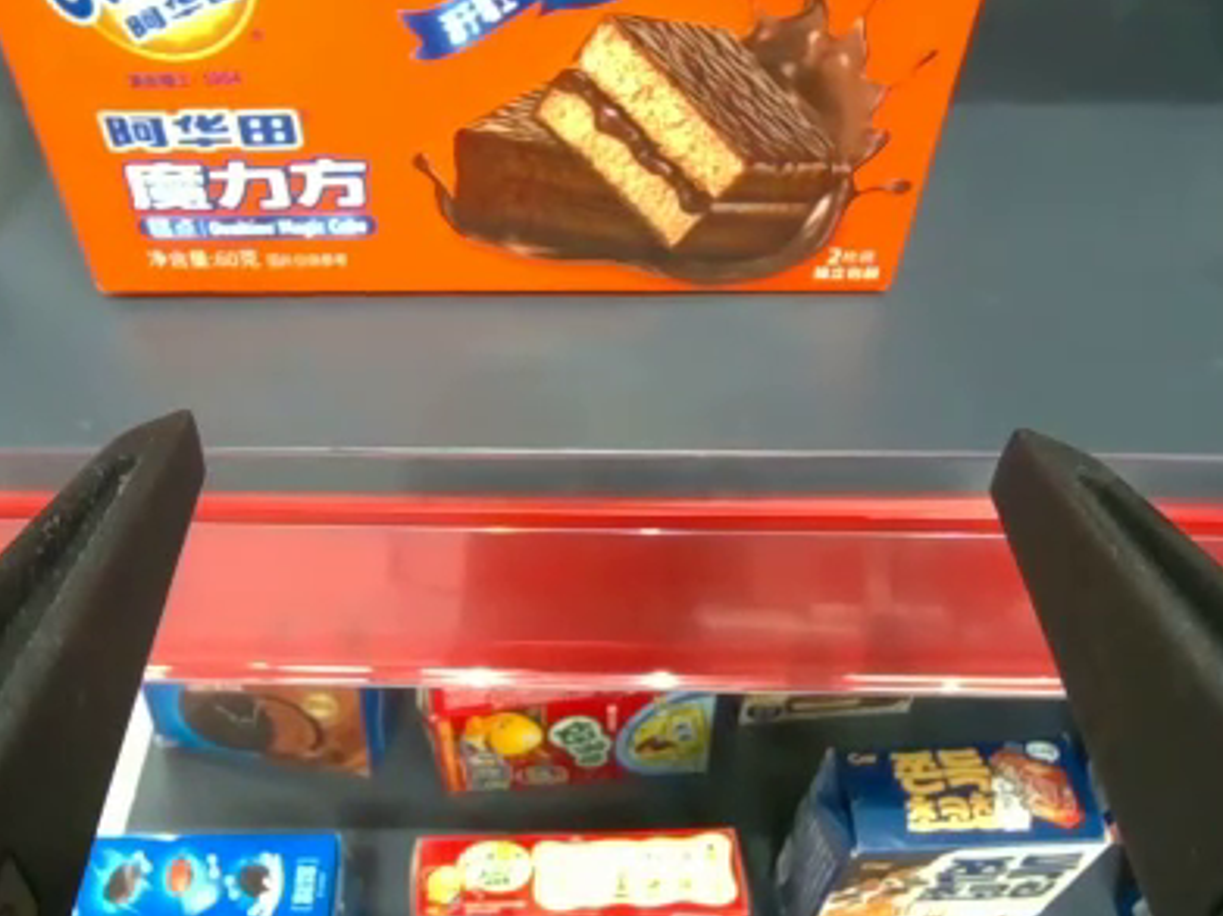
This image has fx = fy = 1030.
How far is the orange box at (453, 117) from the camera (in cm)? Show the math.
Real size ~ 18.2 cm
Edges: (32, 117), (943, 117)
Size in pixels = 943 - 32 = 911 px
Depth = focal length * real size / size in pixels = 1030 * 18.2 / 911 = 20.6 cm
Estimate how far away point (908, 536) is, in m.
0.18
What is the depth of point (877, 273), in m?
0.22
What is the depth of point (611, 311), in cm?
22.4
